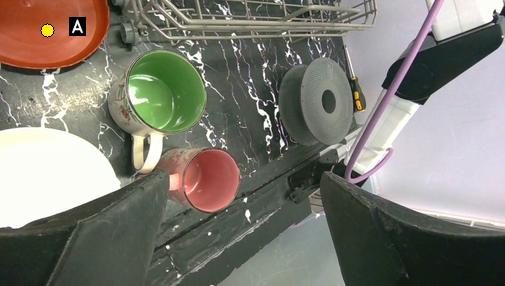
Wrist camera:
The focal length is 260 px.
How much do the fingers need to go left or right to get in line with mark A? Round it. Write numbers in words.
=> Twenty-five centimetres left
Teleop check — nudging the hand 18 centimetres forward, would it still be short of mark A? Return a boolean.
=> True
